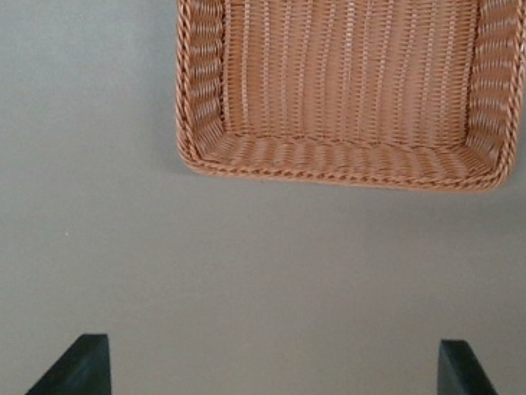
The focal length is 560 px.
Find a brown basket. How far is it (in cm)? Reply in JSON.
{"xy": [349, 58], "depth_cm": 61.1}
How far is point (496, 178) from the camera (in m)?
0.57
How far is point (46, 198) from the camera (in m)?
0.64
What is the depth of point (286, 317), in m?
0.66
